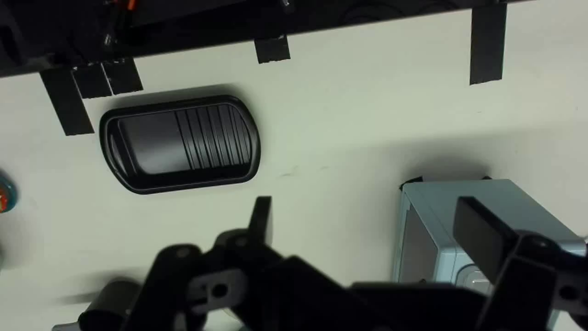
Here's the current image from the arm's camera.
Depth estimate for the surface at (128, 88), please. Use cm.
Approx. 53.8cm.
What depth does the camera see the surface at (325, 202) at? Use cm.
Approx. 63.3cm.
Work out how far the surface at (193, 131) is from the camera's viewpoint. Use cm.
Approx. 56.1cm.
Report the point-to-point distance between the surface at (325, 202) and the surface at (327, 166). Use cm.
Approx. 7.5cm.
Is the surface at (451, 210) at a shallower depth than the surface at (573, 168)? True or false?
True.
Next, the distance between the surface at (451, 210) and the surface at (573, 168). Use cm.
Approx. 29.4cm.
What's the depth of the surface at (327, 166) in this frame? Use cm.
Approx. 60.0cm.
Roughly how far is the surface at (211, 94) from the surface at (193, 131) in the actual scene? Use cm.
Approx. 7.0cm.
